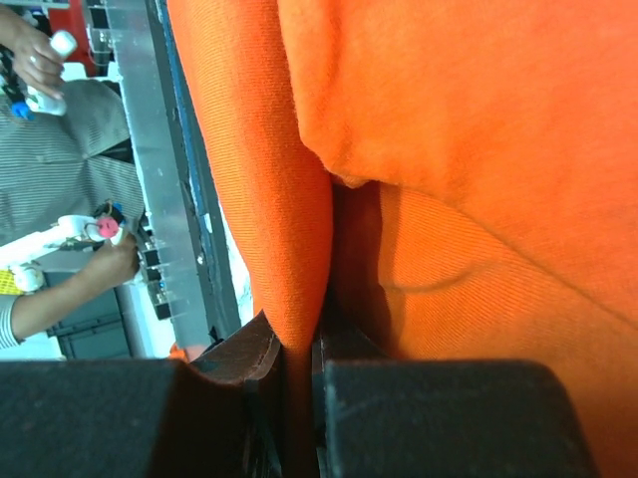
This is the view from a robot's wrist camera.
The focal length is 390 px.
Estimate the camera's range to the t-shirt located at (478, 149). 6.4 centimeters or so.
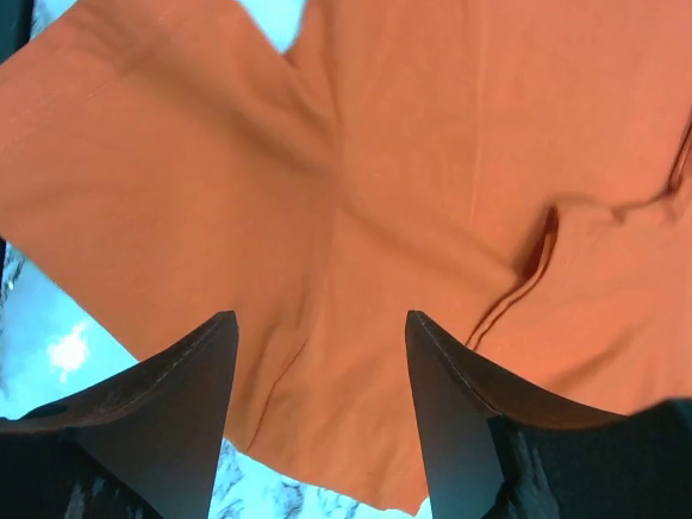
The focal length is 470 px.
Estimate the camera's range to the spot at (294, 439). 25.0 centimeters or so.
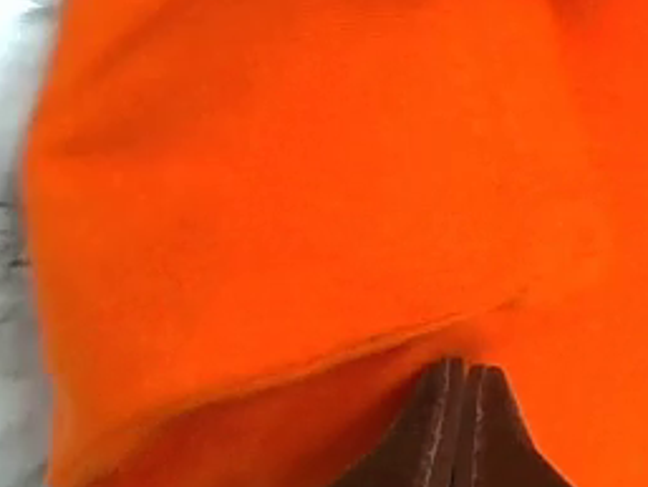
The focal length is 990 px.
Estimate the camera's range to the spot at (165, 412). 12.3 centimeters or so.
